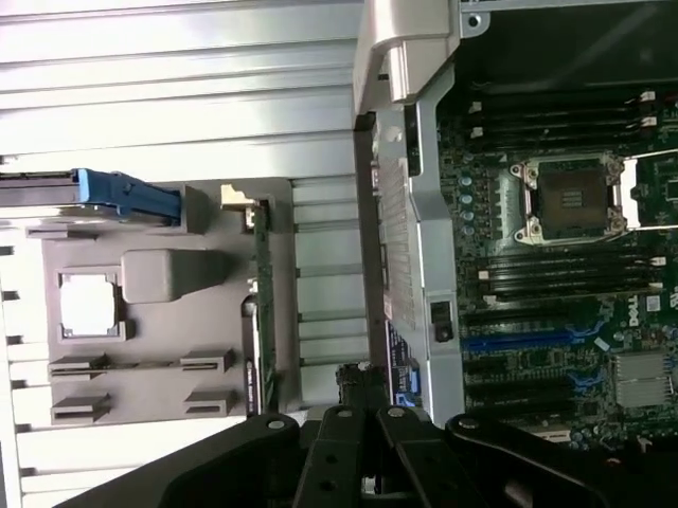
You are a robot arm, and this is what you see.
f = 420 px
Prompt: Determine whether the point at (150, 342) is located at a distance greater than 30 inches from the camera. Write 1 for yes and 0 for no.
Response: 0

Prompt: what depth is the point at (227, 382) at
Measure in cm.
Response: Estimated at 36.3 centimeters.

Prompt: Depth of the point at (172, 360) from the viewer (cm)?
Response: The depth is 36.4 centimeters.

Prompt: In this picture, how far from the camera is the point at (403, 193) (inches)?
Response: Roughly 9.2 inches.

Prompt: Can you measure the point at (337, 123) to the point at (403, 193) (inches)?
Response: About 6.2 inches.

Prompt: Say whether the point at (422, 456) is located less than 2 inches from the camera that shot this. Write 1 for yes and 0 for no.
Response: 0

